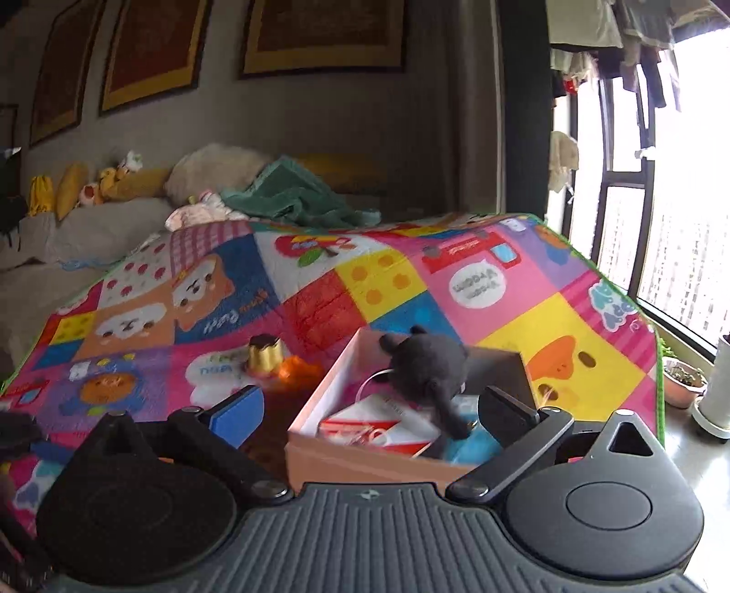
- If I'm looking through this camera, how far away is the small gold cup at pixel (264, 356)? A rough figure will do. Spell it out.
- Four hundred eight millimetres
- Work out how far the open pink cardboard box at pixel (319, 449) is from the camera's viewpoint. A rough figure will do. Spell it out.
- Two hundred twenty-nine millimetres
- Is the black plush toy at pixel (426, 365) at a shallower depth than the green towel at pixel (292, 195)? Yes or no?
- Yes
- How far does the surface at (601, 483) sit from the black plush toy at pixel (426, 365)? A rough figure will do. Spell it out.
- Two hundred fifty-seven millimetres
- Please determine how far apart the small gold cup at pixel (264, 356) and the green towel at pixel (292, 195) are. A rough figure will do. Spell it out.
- Six hundred ninety-six millimetres
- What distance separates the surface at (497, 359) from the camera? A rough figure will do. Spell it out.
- Three hundred seventy-four millimetres
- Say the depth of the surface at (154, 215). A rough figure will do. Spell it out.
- One thousand one hundred fourteen millimetres
